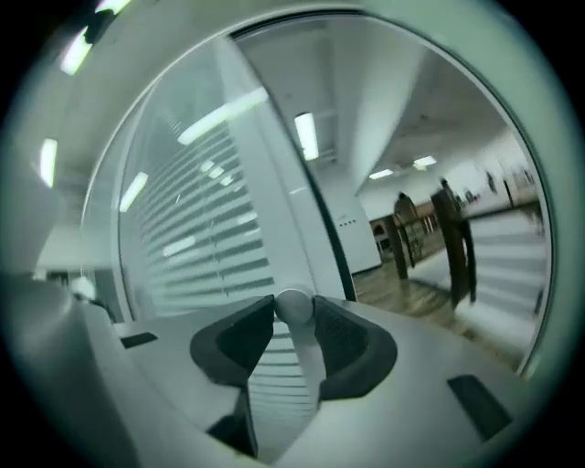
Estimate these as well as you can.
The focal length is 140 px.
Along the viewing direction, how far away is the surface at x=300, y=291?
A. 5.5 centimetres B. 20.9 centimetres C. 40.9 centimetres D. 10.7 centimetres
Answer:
D
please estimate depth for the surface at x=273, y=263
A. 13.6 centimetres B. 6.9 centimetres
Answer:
A
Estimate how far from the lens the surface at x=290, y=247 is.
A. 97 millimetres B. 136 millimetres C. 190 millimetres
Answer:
B
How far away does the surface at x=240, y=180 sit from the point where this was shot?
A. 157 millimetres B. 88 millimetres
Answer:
A
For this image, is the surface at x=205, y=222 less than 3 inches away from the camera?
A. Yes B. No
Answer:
B
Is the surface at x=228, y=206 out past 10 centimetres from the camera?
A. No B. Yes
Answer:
B
